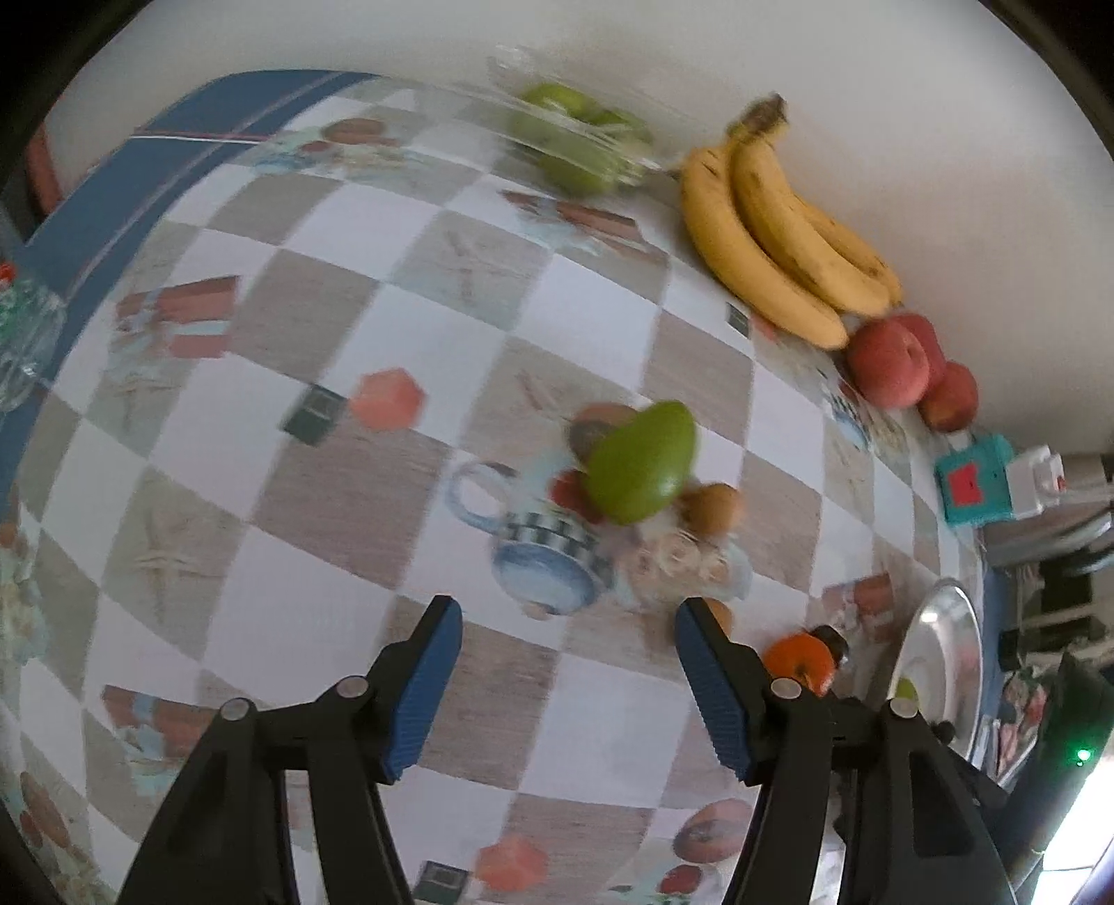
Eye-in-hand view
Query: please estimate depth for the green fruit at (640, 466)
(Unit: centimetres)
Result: 15.4 centimetres.
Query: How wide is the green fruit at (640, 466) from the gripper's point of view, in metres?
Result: 0.034 metres.
